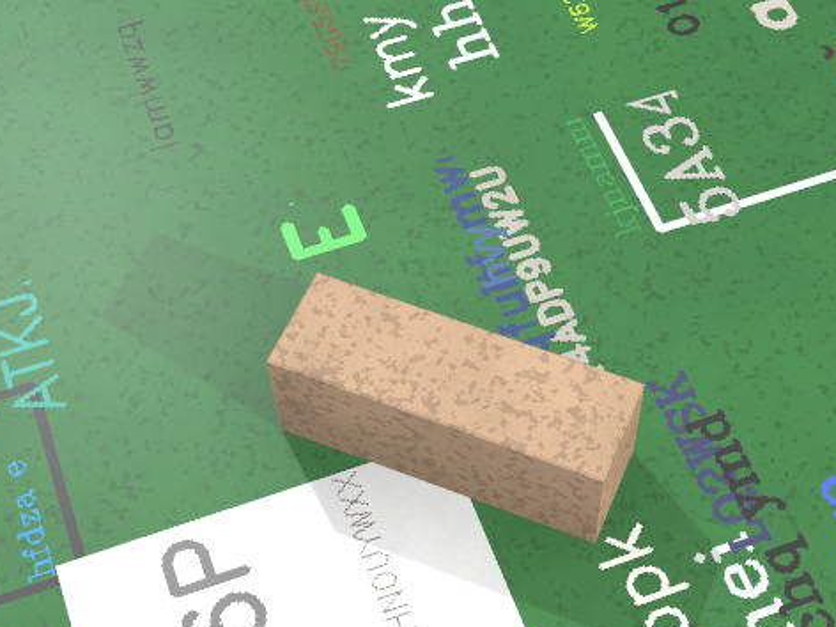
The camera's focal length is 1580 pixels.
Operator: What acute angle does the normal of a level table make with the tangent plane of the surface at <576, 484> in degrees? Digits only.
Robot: 0
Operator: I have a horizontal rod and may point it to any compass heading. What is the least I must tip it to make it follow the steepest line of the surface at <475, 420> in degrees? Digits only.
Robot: 0
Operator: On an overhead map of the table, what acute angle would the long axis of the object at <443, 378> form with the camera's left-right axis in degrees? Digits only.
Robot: 24
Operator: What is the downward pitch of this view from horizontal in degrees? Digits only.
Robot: 56
